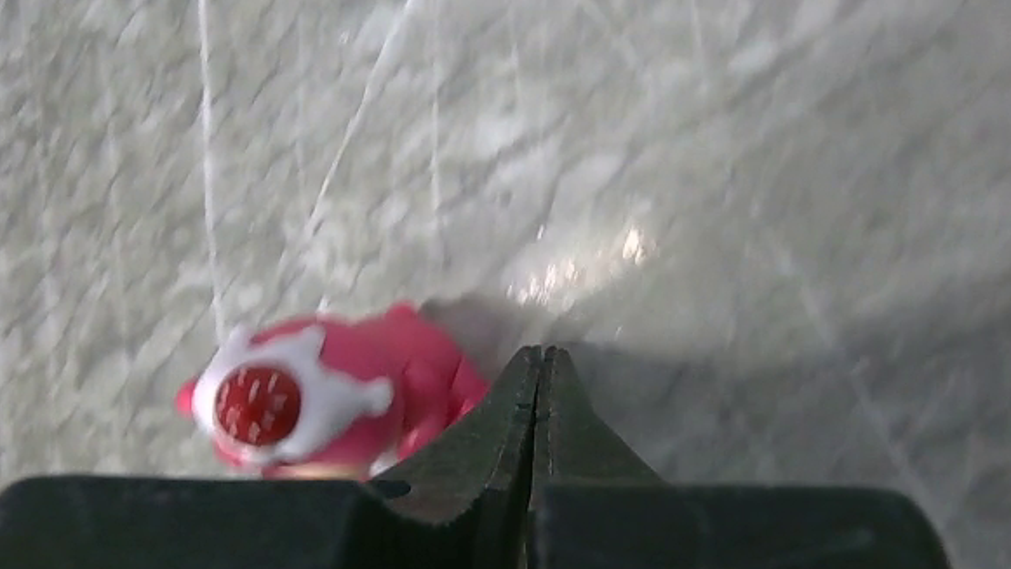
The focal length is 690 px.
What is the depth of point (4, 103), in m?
0.224
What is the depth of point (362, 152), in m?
0.170
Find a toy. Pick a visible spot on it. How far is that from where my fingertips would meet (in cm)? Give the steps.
Where the fingertips would meet: at (542, 366), depth ≈ 14.9 cm
Toy: at (307, 397), depth ≈ 11.7 cm
Forward = object depth − fingertip depth = 11.7 − 14.9 = -3.2 cm
Right of the fingertips ≈ -4.0 cm
Down from the fingertips ≈ 0.2 cm
Distance = √(forward² + right² + down²) = √((-3.2)² + (-4.0)² + 0.2²) = 5.1 cm
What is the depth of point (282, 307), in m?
0.182
